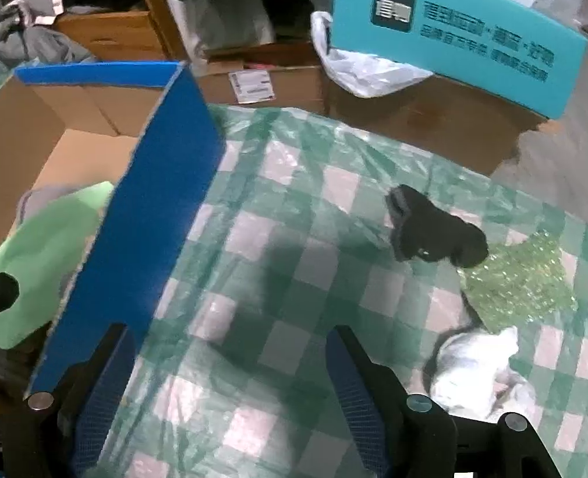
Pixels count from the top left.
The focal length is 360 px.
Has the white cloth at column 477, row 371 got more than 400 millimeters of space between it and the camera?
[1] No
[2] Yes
1
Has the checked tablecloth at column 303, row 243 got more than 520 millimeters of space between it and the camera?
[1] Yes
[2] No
2
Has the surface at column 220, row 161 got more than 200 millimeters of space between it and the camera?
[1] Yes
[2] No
1
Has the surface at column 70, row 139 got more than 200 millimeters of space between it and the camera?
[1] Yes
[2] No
1
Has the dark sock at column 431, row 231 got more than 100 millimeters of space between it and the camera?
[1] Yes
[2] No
1
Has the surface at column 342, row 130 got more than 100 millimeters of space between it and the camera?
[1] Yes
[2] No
1
